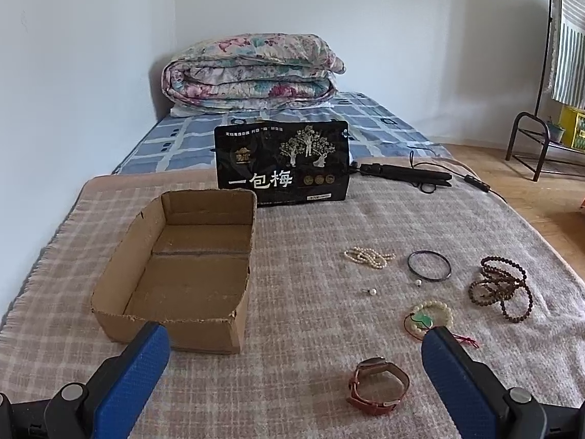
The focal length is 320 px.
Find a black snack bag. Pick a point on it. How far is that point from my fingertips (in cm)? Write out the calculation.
Where the fingertips would meet: at (291, 320), depth ≈ 13.1 cm
Black snack bag: at (289, 163), depth ≈ 54.6 cm
Forward = object depth - fingertip depth = 54.6 - 13.1 = 41.5 cm
Right of the fingertips ≈ -0.4 cm
Down from the fingertips ≈ -16.5 cm
Straight-line distance = sqrt(forward^2 + right^2 + down^2) = sqrt(41.5^2 + (-0.4)^2 + (-16.5)^2) = 44.7 cm
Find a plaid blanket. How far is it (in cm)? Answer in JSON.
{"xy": [255, 436], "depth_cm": 25.0}
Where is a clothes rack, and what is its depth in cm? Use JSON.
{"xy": [543, 137], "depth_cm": 152.4}
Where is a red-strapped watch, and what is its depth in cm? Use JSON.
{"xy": [372, 366], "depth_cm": 29.2}
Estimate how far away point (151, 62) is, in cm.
103.9
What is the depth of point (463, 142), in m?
1.94
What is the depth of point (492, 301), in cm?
36.7
